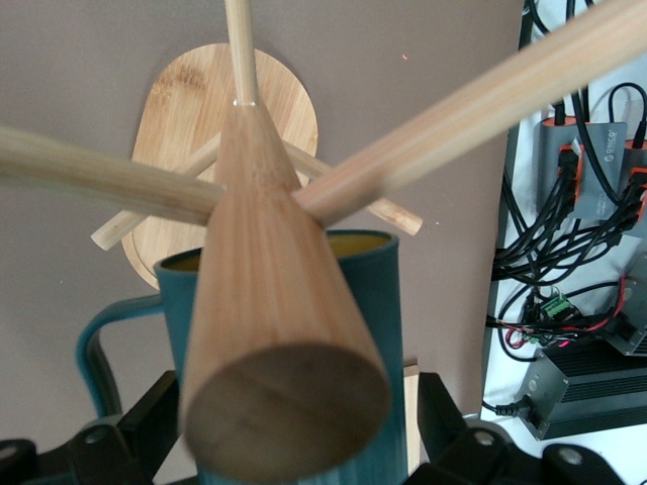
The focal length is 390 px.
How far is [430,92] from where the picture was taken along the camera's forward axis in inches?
12.73

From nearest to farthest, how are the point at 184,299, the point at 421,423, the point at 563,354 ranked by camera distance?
the point at 184,299
the point at 421,423
the point at 563,354

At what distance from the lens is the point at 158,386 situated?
0.135m

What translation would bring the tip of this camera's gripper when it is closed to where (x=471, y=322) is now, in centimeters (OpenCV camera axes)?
(18.1, 2.7, 29.5)

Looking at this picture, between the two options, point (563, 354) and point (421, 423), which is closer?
point (421, 423)

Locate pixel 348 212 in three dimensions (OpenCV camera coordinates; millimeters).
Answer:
(4, -7, 75)

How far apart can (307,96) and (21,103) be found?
0.198 m

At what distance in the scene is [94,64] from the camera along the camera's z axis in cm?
26.6

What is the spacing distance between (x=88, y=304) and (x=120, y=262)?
2.12 inches

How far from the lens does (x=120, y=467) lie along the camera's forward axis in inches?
3.41

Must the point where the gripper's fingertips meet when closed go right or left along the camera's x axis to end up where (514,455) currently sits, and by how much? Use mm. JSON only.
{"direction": "right", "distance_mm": 59}

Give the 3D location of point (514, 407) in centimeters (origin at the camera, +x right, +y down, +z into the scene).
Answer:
(26.2, 22.5, 54.3)

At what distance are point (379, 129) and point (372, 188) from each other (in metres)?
0.275

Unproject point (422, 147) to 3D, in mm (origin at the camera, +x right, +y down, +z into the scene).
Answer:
(16, -17, 67)

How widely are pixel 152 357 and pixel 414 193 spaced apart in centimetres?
30.4

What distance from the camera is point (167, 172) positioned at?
78 mm

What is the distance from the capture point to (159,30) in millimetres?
265

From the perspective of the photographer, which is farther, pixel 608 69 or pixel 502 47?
pixel 502 47

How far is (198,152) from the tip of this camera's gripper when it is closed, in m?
0.123

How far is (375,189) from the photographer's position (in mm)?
72

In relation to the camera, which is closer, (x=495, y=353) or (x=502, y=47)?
(x=502, y=47)

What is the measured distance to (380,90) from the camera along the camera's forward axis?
0.314m

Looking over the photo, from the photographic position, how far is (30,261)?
0.319 metres

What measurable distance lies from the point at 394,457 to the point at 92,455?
0.274ft

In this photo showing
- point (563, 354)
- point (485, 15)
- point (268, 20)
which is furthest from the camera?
point (563, 354)

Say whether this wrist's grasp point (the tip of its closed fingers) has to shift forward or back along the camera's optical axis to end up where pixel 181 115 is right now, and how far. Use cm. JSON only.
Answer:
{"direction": "forward", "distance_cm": 11.8}

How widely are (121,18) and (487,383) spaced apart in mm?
565
